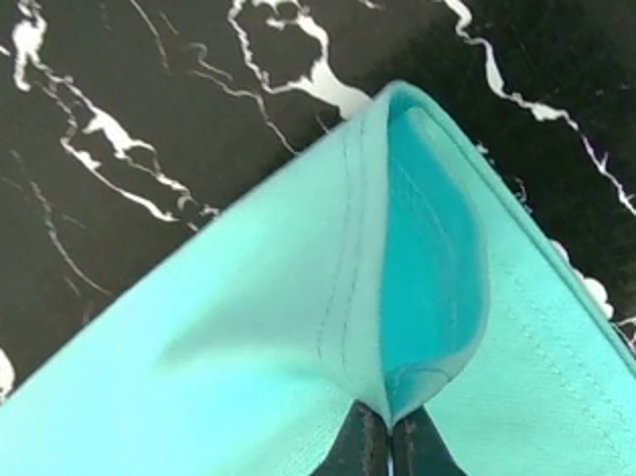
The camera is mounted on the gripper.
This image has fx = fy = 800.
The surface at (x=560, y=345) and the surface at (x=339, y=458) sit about 12.5 centimetres from each other.
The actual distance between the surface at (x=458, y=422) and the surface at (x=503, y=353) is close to 2.5 centimetres.
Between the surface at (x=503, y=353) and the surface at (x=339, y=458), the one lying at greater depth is the surface at (x=503, y=353).
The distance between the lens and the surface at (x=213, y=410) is 24.6 centimetres.
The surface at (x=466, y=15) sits 21.7 centimetres from the camera.
